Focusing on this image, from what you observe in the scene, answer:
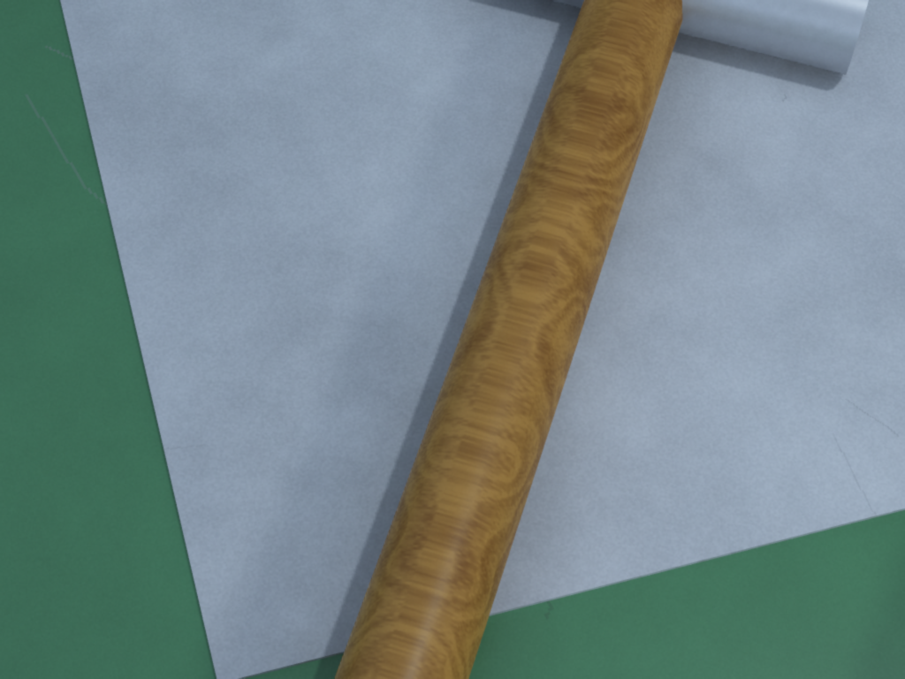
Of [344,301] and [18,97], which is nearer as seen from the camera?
[344,301]

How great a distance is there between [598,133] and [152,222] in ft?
0.352

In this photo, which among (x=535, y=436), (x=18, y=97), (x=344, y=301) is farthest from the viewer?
(x=18, y=97)

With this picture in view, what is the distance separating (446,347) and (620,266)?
1.85 inches

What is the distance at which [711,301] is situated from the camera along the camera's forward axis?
0.419m

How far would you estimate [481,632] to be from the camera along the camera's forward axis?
1.171ft

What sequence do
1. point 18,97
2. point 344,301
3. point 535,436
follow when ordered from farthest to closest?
point 18,97
point 344,301
point 535,436

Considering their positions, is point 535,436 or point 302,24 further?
point 302,24

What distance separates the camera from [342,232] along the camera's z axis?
0.426m

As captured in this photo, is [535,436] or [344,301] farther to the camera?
[344,301]

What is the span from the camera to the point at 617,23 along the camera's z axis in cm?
43.0

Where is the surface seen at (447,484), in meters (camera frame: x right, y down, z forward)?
(-0.001, 0.029, 0.362)

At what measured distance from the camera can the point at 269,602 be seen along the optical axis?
0.375 metres

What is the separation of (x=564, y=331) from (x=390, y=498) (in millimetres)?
52

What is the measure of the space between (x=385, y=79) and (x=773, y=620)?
0.550 feet

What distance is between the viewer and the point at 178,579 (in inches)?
14.88

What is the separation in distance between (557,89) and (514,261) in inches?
2.12

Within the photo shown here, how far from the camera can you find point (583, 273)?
39.7 cm

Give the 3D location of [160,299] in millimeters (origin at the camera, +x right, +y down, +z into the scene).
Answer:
(-67, -9, 415)

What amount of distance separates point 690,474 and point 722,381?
0.026m

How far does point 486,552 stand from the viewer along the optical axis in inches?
14.12

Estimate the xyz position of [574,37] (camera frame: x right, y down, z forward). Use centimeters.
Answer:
(2.9, -7.3, 43.6)

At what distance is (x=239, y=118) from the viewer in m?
0.444
